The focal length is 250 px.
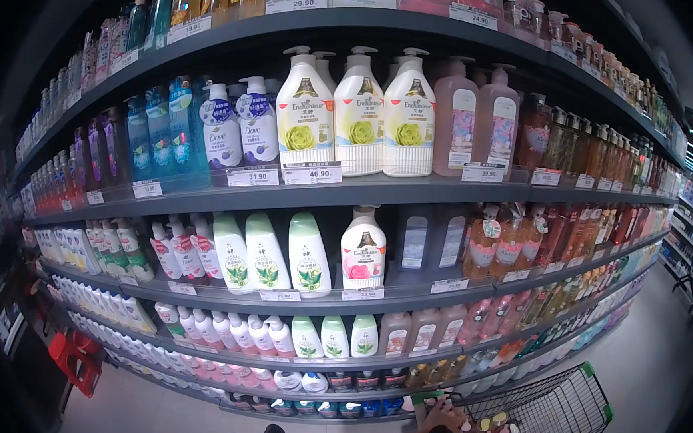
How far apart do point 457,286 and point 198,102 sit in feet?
2.375

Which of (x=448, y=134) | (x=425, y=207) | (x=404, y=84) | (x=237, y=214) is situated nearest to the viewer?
(x=404, y=84)

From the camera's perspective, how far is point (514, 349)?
0.825 metres

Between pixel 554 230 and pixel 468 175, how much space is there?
45.9 centimetres

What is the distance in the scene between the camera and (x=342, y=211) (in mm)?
511

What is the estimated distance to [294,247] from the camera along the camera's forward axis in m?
0.510

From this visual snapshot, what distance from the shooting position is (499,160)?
41.9cm

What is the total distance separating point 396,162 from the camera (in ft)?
1.435

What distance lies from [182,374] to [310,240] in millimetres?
1135

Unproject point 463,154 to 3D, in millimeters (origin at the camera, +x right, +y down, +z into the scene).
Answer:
(231, -123, 437)

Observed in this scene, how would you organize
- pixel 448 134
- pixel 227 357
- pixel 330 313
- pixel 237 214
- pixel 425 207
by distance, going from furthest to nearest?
pixel 227 357 → pixel 330 313 → pixel 425 207 → pixel 237 214 → pixel 448 134

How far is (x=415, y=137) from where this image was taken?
0.414 metres

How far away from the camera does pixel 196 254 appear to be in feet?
1.796

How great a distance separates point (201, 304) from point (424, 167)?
0.757 metres

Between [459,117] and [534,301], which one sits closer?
[459,117]

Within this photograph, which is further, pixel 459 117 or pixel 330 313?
pixel 330 313

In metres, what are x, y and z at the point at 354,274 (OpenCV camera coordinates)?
(0.018, 0.129, 0.540)

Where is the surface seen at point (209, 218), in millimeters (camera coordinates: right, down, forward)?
(-351, 5, 558)

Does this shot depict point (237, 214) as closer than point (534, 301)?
Yes

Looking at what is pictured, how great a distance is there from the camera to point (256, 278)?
55.6cm

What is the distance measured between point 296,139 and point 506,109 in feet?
1.317

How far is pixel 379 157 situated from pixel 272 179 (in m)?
0.200

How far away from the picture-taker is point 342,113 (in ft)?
1.304
